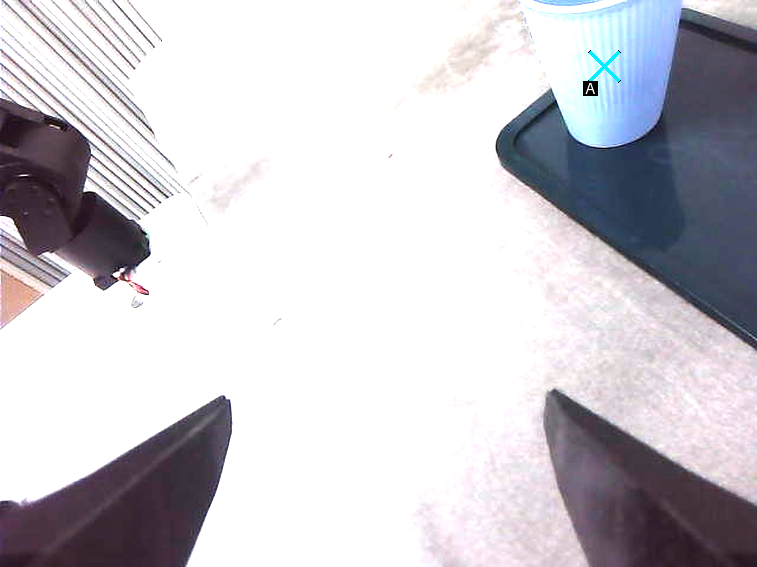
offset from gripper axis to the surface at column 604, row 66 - right 4 inches, up 3 inches
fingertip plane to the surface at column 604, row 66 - 8 inches
